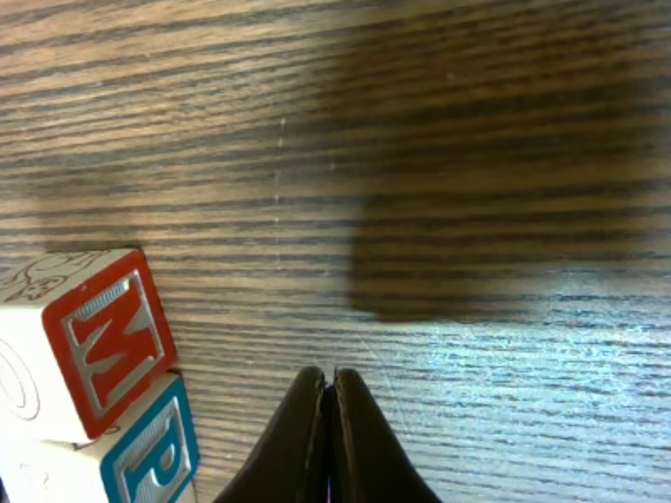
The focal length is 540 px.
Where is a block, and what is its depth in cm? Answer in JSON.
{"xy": [54, 335], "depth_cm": 9.9}
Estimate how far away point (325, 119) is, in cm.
9.8
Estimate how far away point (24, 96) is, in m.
0.120
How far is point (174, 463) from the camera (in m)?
0.130
